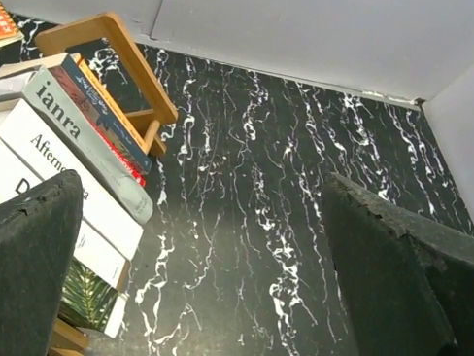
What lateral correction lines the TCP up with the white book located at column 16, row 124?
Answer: 16.5 centimetres to the left
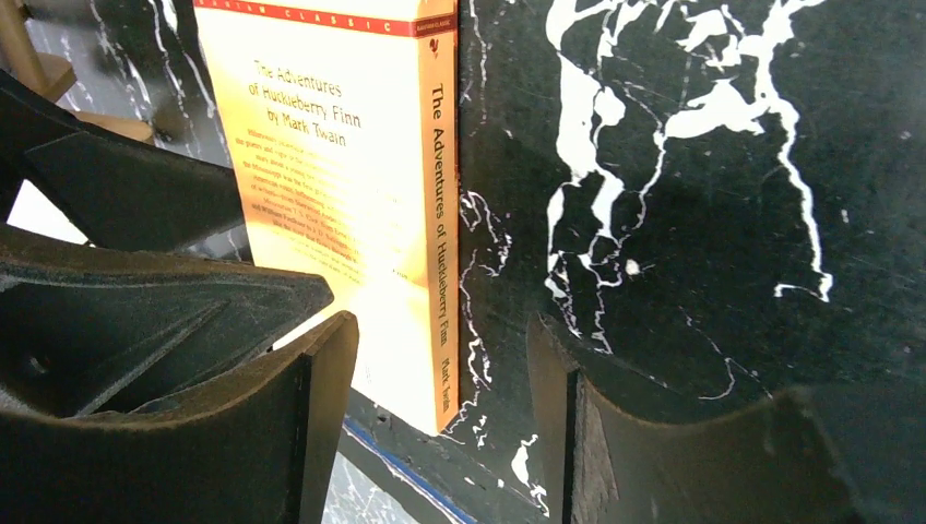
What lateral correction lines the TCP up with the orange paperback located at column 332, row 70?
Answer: 3.1 centimetres to the left
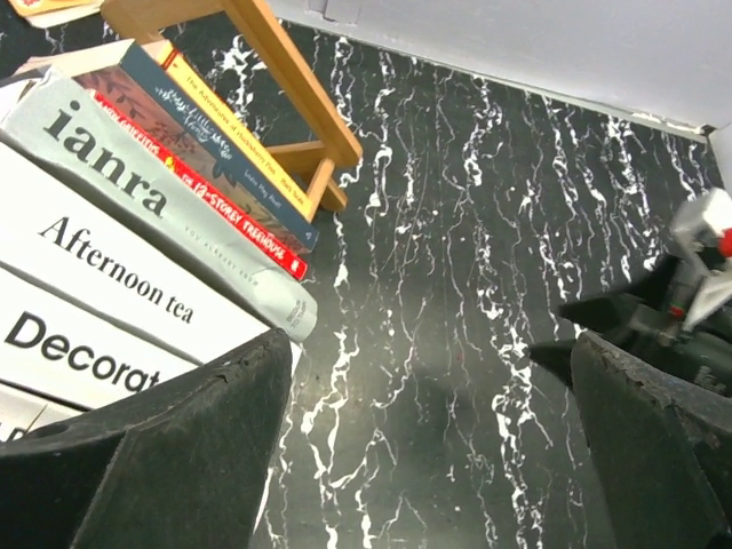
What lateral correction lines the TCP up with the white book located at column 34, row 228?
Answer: 17.4 centimetres to the left
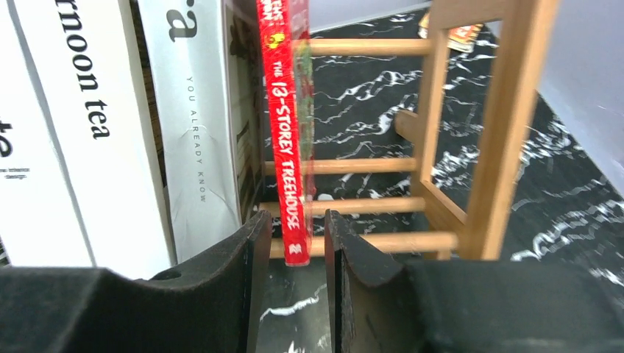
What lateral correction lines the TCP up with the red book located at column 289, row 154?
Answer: 0.5 centimetres to the left
